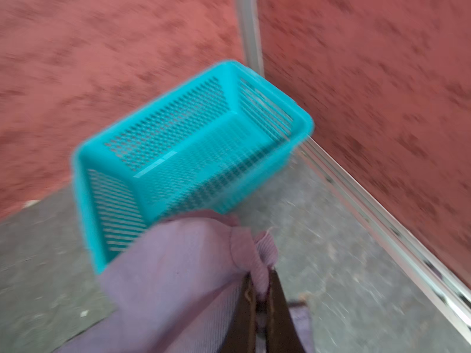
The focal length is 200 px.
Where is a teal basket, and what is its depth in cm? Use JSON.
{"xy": [190, 153], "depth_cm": 45.3}
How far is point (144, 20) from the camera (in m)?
0.366
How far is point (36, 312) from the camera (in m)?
0.328
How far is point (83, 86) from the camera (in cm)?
38.0
